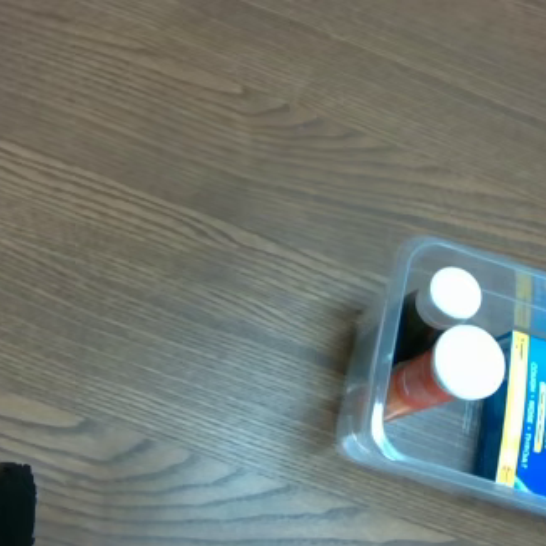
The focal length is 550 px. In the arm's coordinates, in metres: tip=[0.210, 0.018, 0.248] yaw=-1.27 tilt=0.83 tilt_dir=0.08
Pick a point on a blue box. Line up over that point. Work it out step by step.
Blue box: pixel (545, 426)
Spot straight below the gripper: (192, 497)
Error right in the picture ≈ 0.225 m
Error up in the picture ≈ 0.046 m
Picture right, in the arm's axes = (cos(yaw), sin(yaw)) = (cos(-1.27), sin(-1.27)) = (0.296, -0.955)
Picture up, in the arm's axes = (-sin(yaw), cos(yaw)) = (0.955, 0.296)
Move = error right × picture right + error up × picture up = 0.225 × (0.296, -0.955) + 0.046 × (0.955, 0.296) = (0.111, -0.201) m
Target = tip + move = (0.210, 0.018) + (0.111, -0.201) = (0.321, -0.183) m
Length of the move = √(0.111² + (-0.201)²) = 0.230 m
Lined up to begin with (within 0.02 m)? 0.230 ≥ 0.02, so no
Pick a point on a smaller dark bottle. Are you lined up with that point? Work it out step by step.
Smaller dark bottle: pixel (441, 303)
Spot straight below the gripper: (192, 497)
Error right in the picture ≈ 0.113 m
Error up in the picture ≈ 0.095 m
Picture right, in the arm's axes = (cos(yaw), sin(yaw)) = (cos(-1.27), sin(-1.27)) = (0.296, -0.955)
Picture up, in the arm's axes = (-sin(yaw), cos(yaw)) = (0.955, 0.296)
Move = error right × picture right + error up × picture up = 0.113 × (0.296, -0.955) + 0.095 × (0.955, 0.296) = (0.124, -0.080) m
Target = tip + move = (0.210, 0.018) + (0.124, -0.080) = (0.334, -0.062) m
Length of the move = √(0.124² + (-0.080)²) = 0.148 m
Lined up (within 0.02 m)? 0.148 ≥ 0.02, so no
